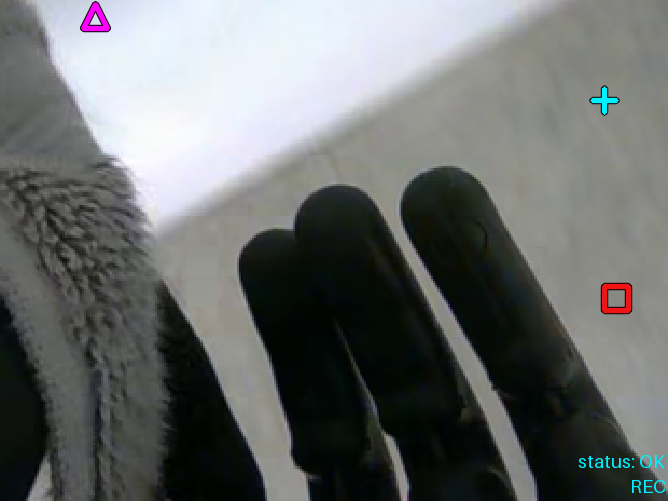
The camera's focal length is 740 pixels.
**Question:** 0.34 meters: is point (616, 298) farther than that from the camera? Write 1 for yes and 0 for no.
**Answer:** 1

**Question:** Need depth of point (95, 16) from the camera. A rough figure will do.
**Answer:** around 0.34 meters

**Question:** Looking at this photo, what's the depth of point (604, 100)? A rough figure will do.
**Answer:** around 0.69 meters

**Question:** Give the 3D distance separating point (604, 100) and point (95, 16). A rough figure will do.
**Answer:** around 0.50 meters

